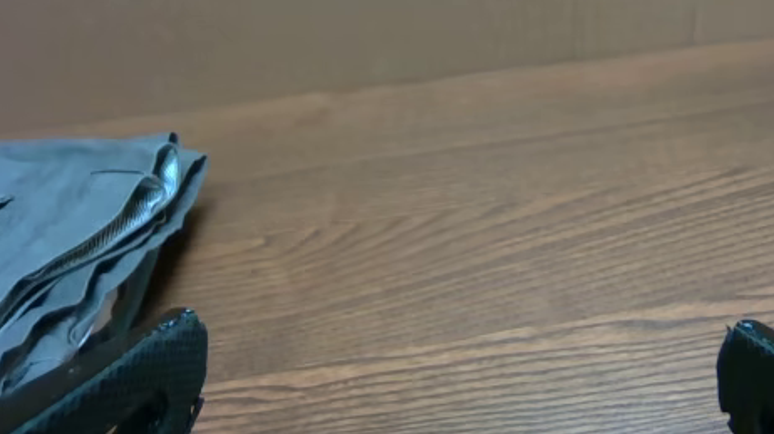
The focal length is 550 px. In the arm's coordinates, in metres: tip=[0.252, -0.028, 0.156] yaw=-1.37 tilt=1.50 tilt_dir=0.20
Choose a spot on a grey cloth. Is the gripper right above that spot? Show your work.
Grey cloth: pixel (54, 210)
Where the gripper would land: below the picture
Offset right in the picture: about -0.238 m
Offset up in the picture: about 0.180 m
Picture right, in the arm's axes = (cos(yaw), sin(yaw)) = (cos(-1.37), sin(-1.37)) = (0.199, -0.980)
Picture up, in the arm's axes = (-sin(yaw), cos(yaw)) = (0.980, 0.199)
Move = offset right * picture right + offset up * picture up = -0.238 * (0.199, -0.980) + 0.180 * (0.980, 0.199) = (0.129, 0.269) m
New position = tip + move = (0.252, -0.028) + (0.129, 0.269) = (0.381, 0.241) m
Length of the move = sqrt(0.129^2 + 0.269^2) = 0.298 m
Lined up (within 0.02 m)? 0.298 >= 0.02, so no
